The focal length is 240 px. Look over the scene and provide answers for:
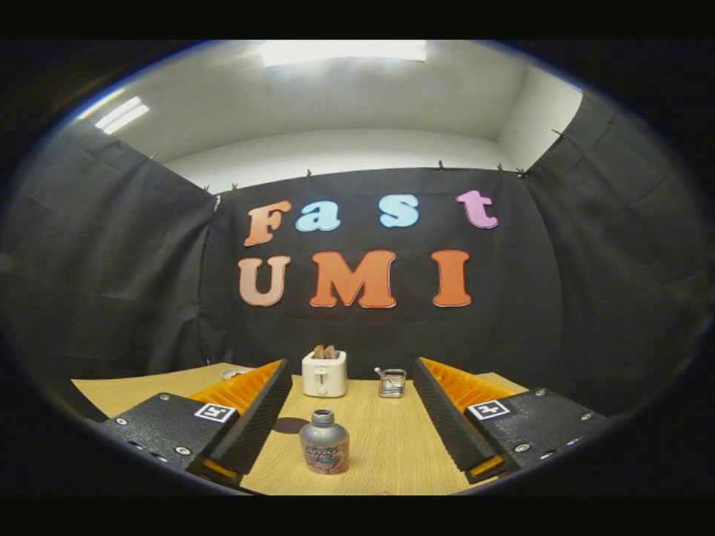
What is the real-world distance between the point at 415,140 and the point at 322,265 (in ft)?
5.186

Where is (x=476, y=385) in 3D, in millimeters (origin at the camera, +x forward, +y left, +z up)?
(98, -61, -67)

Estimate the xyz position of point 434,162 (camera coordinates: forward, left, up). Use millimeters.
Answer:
(1678, -608, 947)

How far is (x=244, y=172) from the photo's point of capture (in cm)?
167.2

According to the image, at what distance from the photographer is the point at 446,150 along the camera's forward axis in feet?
5.607

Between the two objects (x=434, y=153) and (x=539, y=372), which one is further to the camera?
(x=434, y=153)

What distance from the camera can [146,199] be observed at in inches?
27.91

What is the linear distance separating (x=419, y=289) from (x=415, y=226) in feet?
0.945

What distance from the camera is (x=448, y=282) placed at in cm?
88.2

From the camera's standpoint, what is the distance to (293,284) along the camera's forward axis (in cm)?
96.5

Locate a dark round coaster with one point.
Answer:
[291, 424]

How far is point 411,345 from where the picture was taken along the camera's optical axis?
2.802 ft

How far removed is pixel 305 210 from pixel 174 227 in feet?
2.092

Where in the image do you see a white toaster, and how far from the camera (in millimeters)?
[323, 372], 622 millimeters

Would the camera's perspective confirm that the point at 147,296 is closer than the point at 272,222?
Yes

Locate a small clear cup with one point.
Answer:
[390,381]

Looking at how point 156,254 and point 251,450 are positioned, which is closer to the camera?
point 251,450

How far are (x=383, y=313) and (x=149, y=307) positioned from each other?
3.159 ft

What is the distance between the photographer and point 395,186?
0.998 meters

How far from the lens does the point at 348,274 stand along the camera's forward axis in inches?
37.07

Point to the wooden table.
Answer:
(383,439)
